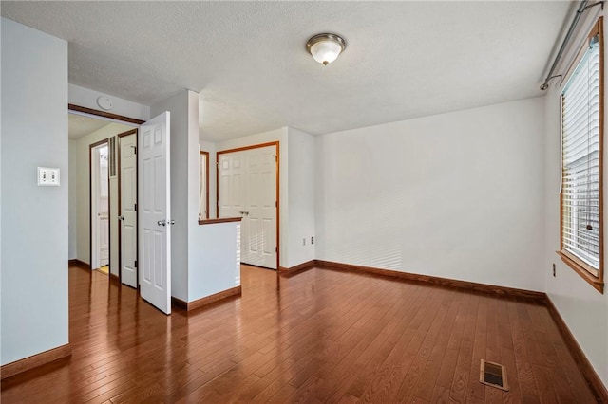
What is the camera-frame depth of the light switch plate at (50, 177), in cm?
195.4
